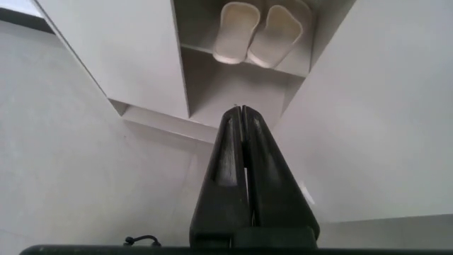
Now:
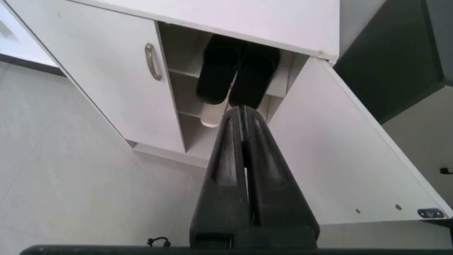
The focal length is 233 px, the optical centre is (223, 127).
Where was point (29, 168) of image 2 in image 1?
out of view
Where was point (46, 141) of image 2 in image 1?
[13, 105]
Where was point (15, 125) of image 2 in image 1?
out of view
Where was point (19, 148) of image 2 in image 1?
out of view
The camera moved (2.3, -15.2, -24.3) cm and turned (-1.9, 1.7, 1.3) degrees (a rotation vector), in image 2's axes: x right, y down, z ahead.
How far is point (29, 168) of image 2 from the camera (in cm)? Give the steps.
Same point in image 1: out of view, so can't triangulate
Depth by eye ≈ 99.8 cm
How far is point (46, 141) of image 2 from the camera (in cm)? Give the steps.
Same point in image 1: (13, 105)
Lens distortion: small
With the camera's turn undone = (13, 105) rotated by (1.9, -1.7, -1.3) degrees = (-1, 101)
Parallax in x = -1 − 46 = -47 px
Pixels from centre = -1 − 223 = -224 px
Depth = (focal length × move right − pixels from centre × move ahead) ÷ parallax = (233 × 2.3 − (-224) × (-24.3)) ÷ (-47) = (535.9 − 5443.2) ÷ (-47) = -4907.3 ÷ (-47) = 104.4 cm
